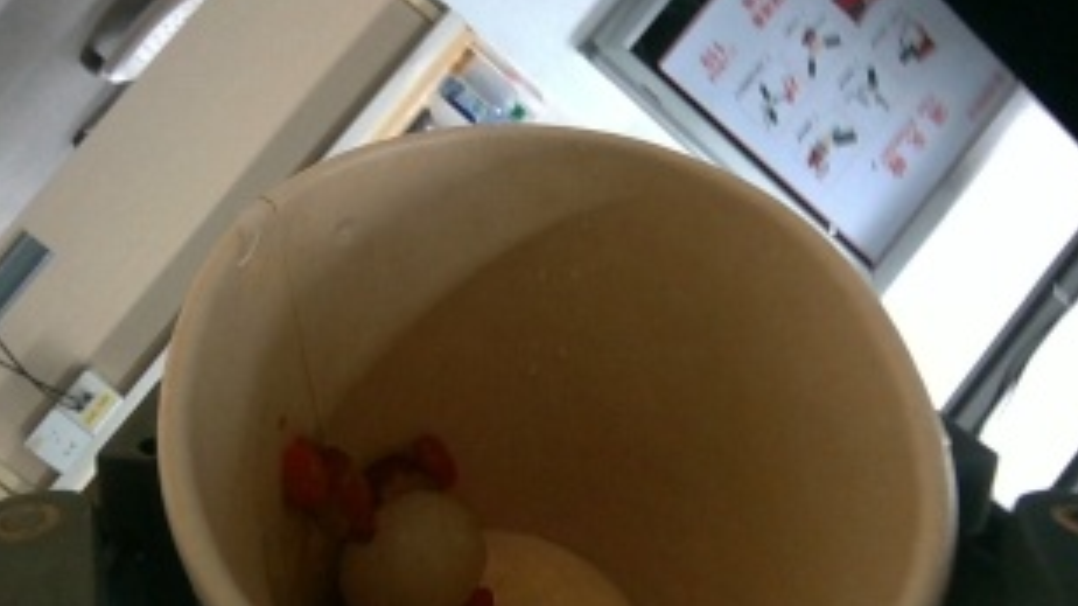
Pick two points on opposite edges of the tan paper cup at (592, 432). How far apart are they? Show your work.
True size ~ 7.2 cm
Edge pixels: (162, 432), (939, 432)
Size in pixels = 939 - 162 = 777 px
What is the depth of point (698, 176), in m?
0.09
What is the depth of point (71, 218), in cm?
137.0
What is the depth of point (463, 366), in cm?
12.8
